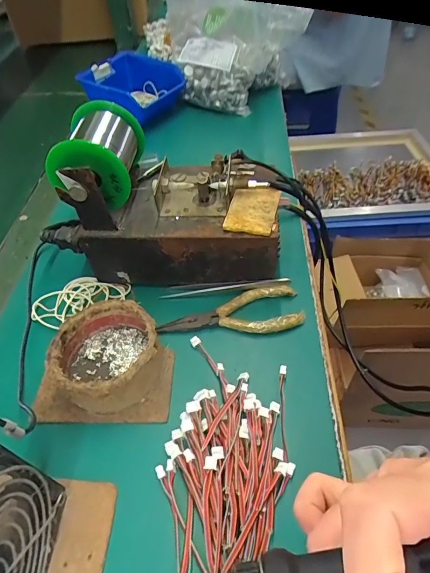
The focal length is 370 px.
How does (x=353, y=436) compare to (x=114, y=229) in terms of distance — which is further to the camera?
(x=353, y=436)

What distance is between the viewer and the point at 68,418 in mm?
291

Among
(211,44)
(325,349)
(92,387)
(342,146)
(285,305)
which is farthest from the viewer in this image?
(342,146)

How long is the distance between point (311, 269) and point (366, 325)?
0.489 meters

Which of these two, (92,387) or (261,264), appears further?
(261,264)

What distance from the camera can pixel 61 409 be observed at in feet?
0.966

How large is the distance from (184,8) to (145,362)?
656mm

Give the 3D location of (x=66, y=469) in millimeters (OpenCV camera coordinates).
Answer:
(-108, 134, 270)

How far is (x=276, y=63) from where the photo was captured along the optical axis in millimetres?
622

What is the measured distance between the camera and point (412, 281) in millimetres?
940

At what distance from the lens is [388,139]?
1.202 m

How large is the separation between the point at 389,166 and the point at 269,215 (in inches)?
39.41

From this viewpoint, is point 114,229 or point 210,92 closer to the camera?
point 114,229

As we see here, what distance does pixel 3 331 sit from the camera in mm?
346

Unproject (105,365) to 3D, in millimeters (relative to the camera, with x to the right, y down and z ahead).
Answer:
(-94, 68, 317)

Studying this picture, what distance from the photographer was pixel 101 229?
1.084 feet

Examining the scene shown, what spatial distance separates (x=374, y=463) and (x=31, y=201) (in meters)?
0.508

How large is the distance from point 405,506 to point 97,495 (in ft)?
0.697

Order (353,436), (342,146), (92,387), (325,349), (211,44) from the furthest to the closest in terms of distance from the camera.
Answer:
(342,146) > (353,436) > (211,44) > (325,349) > (92,387)

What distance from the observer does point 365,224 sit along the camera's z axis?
3.225 ft

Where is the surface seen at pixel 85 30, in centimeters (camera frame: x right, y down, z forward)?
(-28.6, -56.6, 81.8)

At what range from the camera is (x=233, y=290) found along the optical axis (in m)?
0.360

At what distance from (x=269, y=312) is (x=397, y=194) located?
2.805 ft
